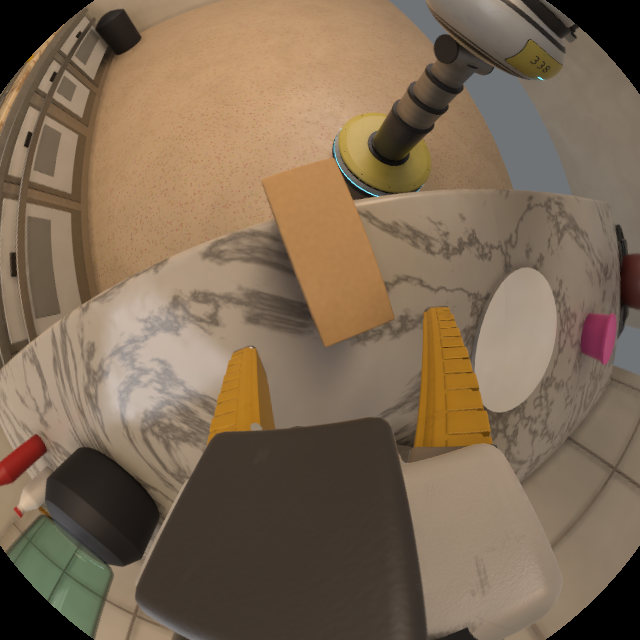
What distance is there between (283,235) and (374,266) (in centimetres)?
6.6

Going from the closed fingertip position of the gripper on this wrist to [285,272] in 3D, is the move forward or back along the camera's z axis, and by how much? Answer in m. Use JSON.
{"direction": "forward", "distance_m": 0.084}

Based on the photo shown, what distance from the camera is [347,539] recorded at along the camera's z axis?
0.62 inches

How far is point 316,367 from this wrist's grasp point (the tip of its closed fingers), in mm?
113

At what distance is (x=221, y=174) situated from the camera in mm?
1003

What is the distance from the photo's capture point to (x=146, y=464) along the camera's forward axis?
0.903 feet

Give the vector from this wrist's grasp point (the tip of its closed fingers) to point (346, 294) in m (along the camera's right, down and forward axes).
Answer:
(0.003, -0.035, -0.006)

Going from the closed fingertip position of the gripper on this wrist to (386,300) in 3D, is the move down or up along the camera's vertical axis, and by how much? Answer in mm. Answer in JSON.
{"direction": "up", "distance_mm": 32}

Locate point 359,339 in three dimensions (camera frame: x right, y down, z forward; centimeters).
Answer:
(4.6, 2.3, 27.3)

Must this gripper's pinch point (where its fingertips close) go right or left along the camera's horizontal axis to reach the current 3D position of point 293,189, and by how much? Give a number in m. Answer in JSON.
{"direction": "left", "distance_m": 0.033}

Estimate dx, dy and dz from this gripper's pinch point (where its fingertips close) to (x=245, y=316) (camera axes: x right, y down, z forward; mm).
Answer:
(-98, -22, 87)

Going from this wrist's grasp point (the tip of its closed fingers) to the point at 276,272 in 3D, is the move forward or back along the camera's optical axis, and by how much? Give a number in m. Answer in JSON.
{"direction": "forward", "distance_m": 0.083}

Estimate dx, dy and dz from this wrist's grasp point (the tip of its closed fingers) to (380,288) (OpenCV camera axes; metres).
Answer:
(0.028, -0.040, -0.005)

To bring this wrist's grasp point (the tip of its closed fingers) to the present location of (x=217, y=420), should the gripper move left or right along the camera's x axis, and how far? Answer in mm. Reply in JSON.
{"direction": "left", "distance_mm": 59}

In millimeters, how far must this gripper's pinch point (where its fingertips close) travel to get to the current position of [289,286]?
114

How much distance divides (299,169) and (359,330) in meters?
0.124

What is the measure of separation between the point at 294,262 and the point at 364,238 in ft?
0.169

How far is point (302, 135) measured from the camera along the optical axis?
100.7cm

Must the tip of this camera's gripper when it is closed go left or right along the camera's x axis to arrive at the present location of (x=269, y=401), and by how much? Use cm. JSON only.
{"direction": "left", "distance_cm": 4.6}

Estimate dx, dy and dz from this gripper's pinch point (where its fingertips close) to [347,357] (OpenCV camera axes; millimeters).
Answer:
(17, 27, 107)
